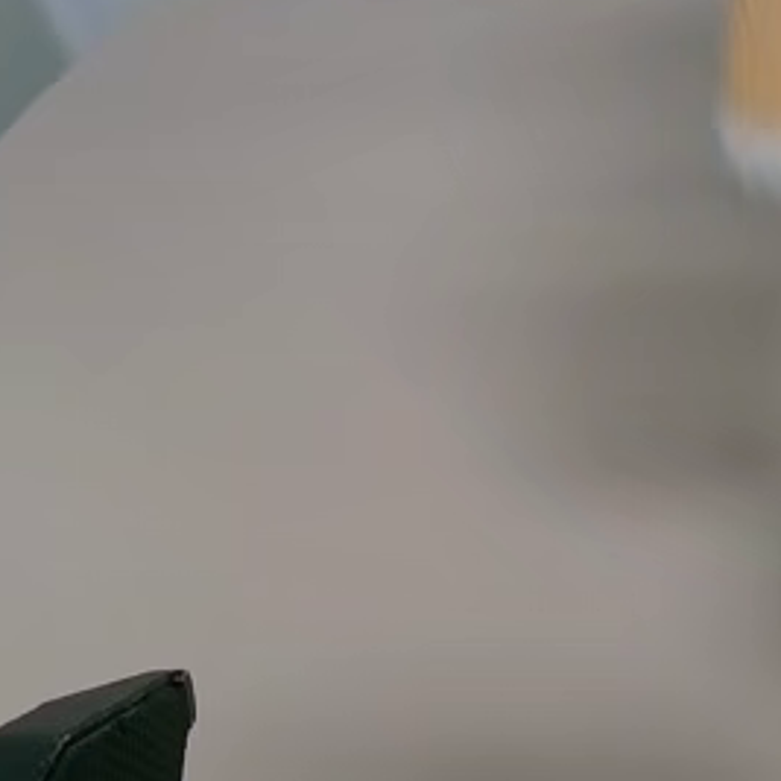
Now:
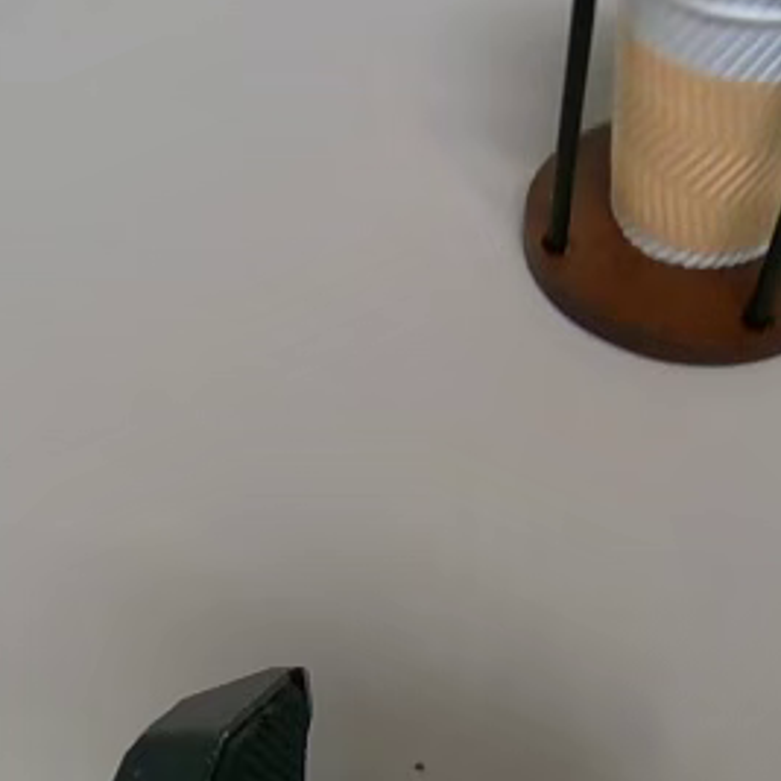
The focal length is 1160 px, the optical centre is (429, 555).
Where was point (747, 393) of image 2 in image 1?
out of view
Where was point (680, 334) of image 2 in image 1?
out of view
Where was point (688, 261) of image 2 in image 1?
out of view
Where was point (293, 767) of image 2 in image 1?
on the gripper
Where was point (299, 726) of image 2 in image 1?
on the gripper
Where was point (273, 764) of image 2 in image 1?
on the gripper
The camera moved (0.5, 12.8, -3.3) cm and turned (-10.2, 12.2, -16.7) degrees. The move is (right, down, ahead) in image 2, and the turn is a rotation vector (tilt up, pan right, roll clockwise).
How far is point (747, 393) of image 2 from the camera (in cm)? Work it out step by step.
Same point in image 1: out of view, so can't triangulate
Estimated depth ≈ 31.6 cm
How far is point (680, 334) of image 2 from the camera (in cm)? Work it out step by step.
Same point in image 1: out of view, so can't triangulate
Estimated depth ≈ 30.8 cm
